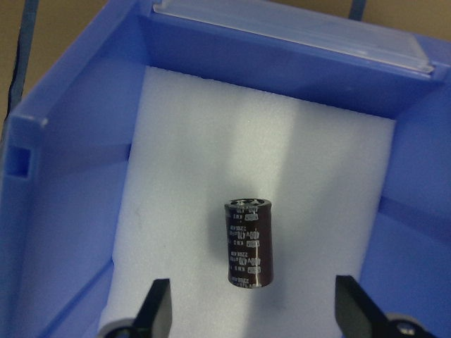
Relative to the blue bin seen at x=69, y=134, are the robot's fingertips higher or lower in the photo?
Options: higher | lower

lower

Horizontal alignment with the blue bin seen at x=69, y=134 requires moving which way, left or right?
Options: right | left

left

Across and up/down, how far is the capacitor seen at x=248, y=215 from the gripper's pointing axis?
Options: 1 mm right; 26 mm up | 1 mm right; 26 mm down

1 mm right; 26 mm up

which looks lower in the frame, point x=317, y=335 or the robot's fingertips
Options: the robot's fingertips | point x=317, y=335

point x=317, y=335

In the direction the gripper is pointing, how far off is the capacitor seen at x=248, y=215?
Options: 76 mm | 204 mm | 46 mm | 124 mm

46 mm

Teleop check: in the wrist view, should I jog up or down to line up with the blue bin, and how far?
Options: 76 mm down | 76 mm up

76 mm up

